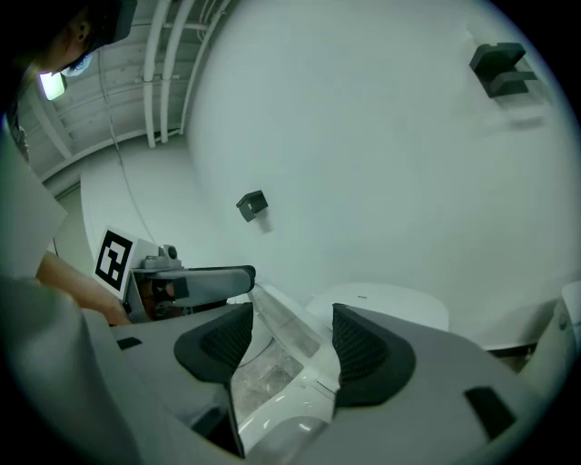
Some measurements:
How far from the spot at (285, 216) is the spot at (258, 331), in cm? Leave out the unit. 92.0
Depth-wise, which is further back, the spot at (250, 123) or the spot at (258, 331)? spot at (258, 331)
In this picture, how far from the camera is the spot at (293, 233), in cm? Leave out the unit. 71.5
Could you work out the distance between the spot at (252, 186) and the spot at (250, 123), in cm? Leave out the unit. 36.1
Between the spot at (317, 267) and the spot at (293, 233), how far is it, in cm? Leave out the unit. 21.5
